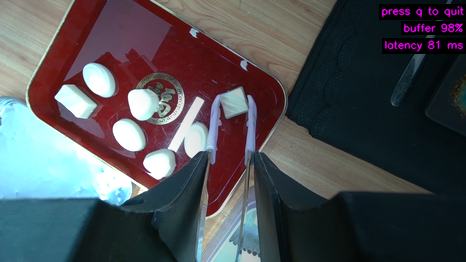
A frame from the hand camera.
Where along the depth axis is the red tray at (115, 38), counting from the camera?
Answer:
~9.9 in
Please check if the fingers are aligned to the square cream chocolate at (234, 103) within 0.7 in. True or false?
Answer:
False
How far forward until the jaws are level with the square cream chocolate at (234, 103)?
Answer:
~3.5 in
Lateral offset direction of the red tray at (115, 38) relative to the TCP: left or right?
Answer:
Left
